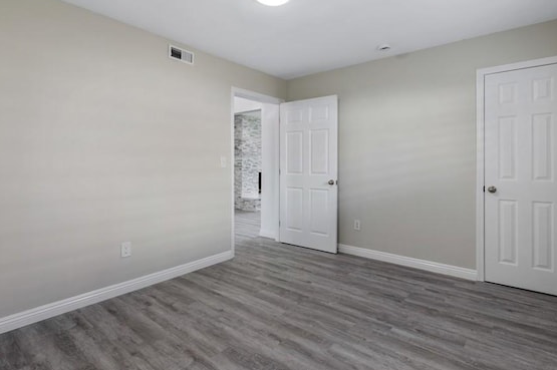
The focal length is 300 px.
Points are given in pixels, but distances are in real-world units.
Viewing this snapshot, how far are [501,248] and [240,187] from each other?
20.8 feet

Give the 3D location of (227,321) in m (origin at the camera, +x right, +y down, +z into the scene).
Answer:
(-0.39, 1.04, 2.33)

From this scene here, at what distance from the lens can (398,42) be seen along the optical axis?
10.2 feet

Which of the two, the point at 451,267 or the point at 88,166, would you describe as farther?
the point at 451,267

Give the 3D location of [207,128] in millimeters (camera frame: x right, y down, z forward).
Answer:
(-831, -665, 3506)

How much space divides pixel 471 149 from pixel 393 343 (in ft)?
7.02

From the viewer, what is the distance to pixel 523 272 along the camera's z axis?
2.82 meters

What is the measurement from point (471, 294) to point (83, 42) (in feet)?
13.4

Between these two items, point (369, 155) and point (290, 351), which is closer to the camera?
point (290, 351)

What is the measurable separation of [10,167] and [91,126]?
63 centimetres

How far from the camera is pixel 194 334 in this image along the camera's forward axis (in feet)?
7.09

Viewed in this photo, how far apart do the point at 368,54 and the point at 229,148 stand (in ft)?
6.71

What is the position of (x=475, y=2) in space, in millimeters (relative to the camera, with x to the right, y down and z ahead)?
(1590, -1475, 2309)

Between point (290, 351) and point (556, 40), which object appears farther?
point (556, 40)

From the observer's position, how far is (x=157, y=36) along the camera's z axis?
118 inches

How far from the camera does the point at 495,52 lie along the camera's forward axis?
286cm

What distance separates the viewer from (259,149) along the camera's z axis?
26.9 feet

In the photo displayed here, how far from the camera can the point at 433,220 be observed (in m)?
3.32

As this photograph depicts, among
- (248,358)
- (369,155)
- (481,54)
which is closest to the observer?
(248,358)

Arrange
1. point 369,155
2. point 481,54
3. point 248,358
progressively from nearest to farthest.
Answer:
point 248,358, point 481,54, point 369,155

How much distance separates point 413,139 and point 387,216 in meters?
0.97

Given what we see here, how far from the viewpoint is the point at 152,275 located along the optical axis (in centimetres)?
306

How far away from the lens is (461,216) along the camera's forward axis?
3.13m
